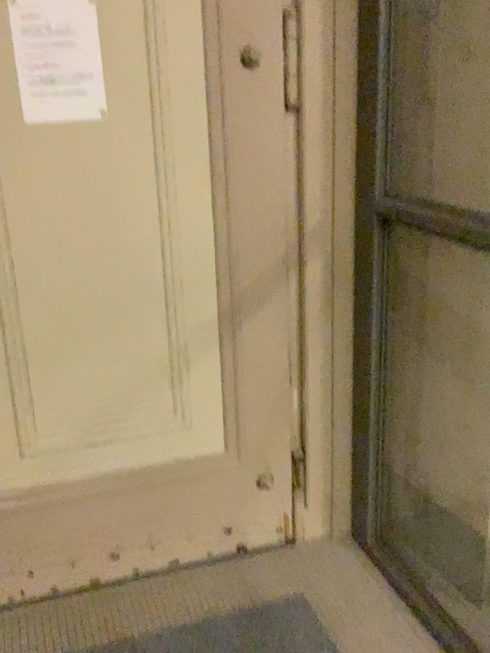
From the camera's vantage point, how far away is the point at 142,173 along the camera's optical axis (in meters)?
2.17

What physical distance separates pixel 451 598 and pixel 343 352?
810 millimetres

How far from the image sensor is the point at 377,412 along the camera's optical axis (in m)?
2.59

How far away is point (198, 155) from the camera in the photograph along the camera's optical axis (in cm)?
220

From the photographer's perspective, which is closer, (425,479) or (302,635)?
(302,635)

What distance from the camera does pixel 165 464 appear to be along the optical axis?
2424mm

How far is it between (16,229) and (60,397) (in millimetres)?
488

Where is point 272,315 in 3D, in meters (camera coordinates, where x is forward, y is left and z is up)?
(2.40, -0.08, 0.03)

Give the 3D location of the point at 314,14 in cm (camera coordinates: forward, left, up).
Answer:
(219, -19, 85)

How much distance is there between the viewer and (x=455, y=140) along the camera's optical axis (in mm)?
2151

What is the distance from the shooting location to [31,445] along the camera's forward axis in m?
2.28

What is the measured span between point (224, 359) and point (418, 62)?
102 cm

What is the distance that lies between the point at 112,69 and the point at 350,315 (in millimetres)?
979

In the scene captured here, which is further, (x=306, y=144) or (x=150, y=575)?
(x=150, y=575)

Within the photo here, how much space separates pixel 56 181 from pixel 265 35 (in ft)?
2.24

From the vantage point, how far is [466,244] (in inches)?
69.9

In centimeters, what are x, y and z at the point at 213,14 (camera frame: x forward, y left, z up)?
(210, 8, 81)

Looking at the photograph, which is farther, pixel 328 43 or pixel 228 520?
pixel 228 520

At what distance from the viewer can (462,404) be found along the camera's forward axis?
2.28 meters

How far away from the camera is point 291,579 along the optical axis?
244 centimetres

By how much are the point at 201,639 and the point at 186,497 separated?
445mm
